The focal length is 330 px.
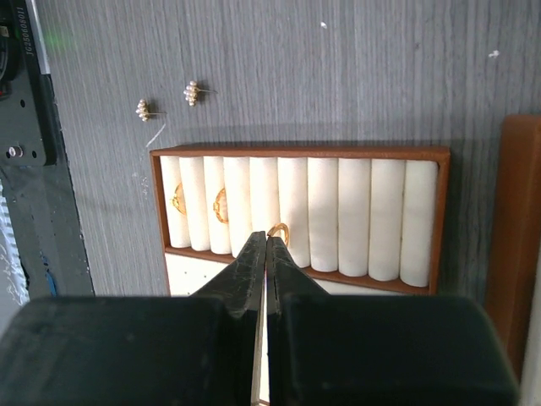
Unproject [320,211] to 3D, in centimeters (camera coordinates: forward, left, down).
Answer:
(15.6, -2.3, 0.4)

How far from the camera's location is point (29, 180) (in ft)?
0.967

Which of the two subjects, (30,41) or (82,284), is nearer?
(30,41)

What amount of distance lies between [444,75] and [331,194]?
6.8 centimetres

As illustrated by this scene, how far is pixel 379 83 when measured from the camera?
0.493 ft

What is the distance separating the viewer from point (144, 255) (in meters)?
0.251

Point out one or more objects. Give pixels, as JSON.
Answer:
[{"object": "small gold ring", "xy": [280, 227]}, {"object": "ring tray", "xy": [300, 150]}]

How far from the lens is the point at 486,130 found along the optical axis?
136mm

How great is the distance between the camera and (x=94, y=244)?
0.277 metres

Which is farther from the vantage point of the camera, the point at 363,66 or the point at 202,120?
the point at 202,120

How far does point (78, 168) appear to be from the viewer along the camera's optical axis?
0.263 meters

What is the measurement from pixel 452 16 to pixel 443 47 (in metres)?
0.012

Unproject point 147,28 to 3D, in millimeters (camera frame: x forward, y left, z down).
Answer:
(201, 76, -107)

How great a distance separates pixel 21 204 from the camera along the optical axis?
308 millimetres

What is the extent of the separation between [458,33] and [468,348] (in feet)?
0.469

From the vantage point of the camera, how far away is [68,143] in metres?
0.261

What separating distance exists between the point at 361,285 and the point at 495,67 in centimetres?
10.6

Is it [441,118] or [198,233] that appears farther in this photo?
[198,233]
